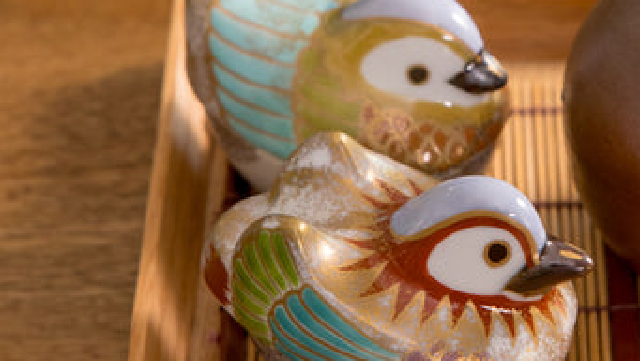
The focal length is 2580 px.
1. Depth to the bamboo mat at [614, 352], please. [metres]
The distance between the lens and the bamboo mat at [614, 352] is 0.580 metres.
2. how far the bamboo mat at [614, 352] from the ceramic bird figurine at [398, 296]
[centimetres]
A straight line from the bamboo mat at [614, 352] to the ceramic bird figurine at [398, 296] would be 7.7 centimetres long.
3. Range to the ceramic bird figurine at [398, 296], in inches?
The ceramic bird figurine at [398, 296] has a depth from the camera of 20.6 inches.
